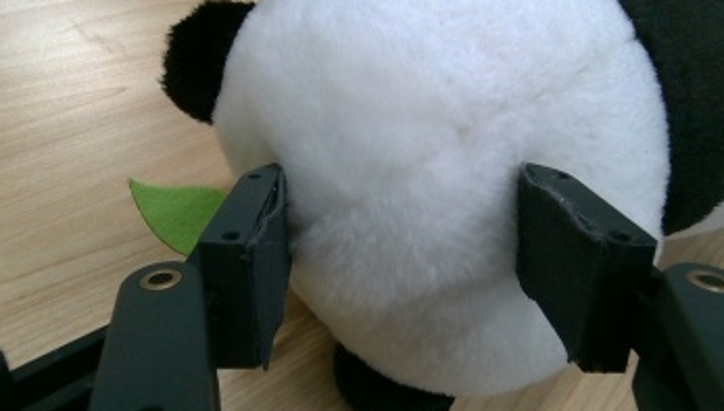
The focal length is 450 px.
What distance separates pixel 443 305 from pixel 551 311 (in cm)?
2.4

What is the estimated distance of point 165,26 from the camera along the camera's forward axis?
22.8cm

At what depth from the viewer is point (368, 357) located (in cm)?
11.2

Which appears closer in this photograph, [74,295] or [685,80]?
[685,80]

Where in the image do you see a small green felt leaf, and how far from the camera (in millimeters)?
(176, 211), 163 millimeters

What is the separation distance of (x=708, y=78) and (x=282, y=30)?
101 millimetres

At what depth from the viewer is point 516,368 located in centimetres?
10.7

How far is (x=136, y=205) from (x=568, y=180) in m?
0.14

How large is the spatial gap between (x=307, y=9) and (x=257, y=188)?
0.04 meters

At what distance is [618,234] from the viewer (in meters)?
0.07

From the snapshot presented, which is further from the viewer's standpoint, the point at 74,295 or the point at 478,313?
the point at 74,295

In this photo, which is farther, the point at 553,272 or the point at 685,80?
the point at 685,80

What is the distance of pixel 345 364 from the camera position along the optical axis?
0.14 meters

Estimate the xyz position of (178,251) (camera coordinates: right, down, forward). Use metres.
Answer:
(-0.063, 0.016, 0.154)

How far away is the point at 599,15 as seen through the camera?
0.11 m

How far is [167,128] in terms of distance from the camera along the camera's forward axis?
0.617 ft

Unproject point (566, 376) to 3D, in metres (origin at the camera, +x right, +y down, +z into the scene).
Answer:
(0.076, 0.064, 0.170)

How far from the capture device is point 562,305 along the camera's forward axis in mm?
78
